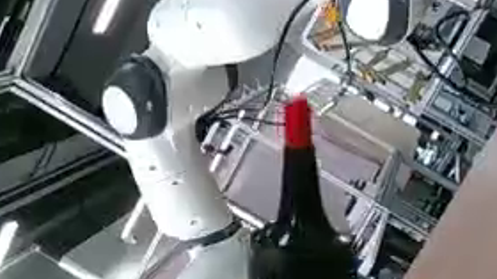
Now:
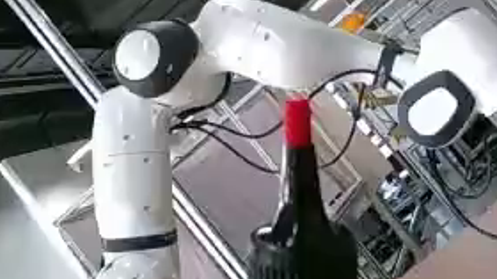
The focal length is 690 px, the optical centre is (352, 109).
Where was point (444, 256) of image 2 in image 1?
[478, 170]
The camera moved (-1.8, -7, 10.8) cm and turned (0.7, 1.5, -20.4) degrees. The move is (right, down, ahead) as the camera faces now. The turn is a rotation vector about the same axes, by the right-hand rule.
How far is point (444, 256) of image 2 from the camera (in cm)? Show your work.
In image 1: (478, 170)
Lens distortion: small
With the camera's turn undone = (478, 170) rotated by (-0.7, -1.5, 20.4) degrees = (429, 215)
Parallax in y = 215 - 256 = -41 px
Pixels from centre = 215 - 109 = 106 px
Depth = (focal length · move down - pixels from centre · move ahead) / parallax = (690 · (-7) - 106 · 10.8) / (-41) = (-4830 - 1144.8) / (-41) = -5974.8 / (-41) = 145.7 cm
